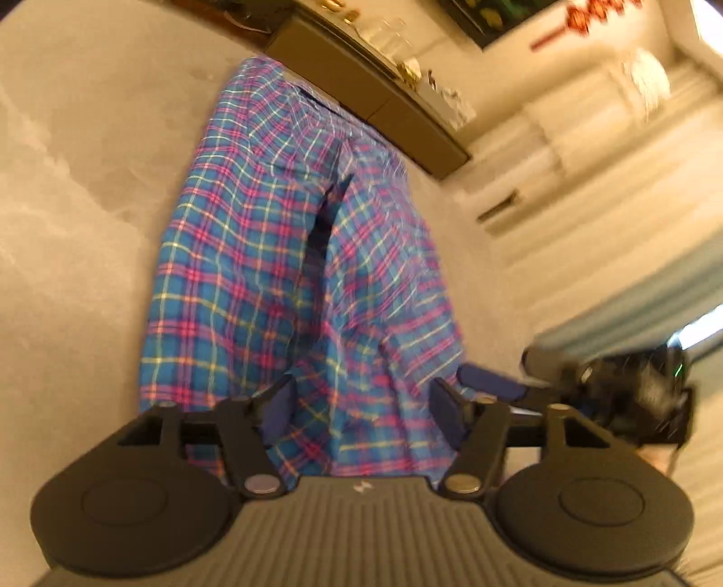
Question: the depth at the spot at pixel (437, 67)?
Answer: approximately 149 cm

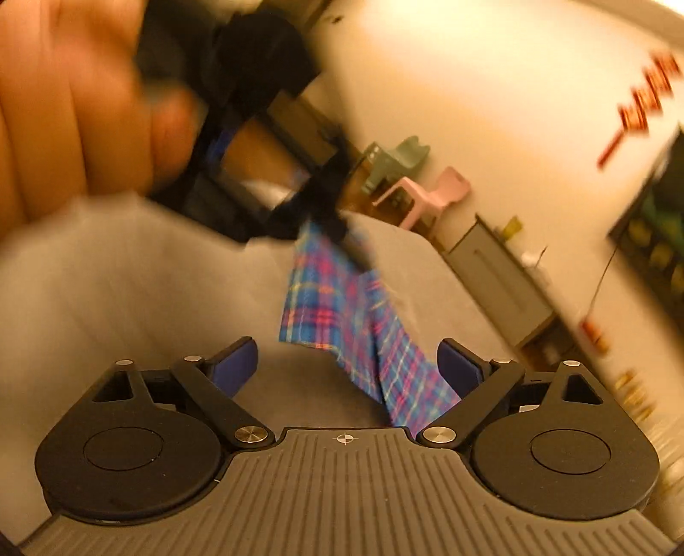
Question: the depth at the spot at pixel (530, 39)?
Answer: approximately 158 cm

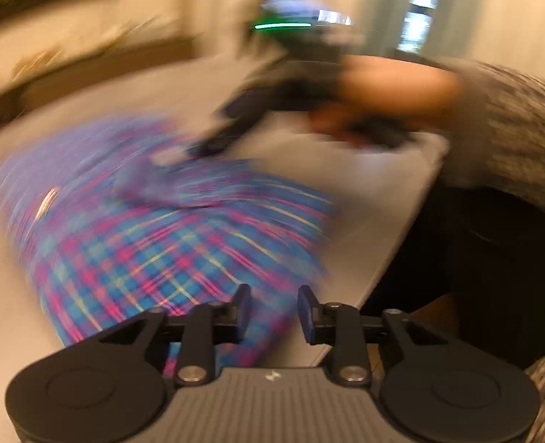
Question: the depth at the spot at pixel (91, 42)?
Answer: approximately 117 cm

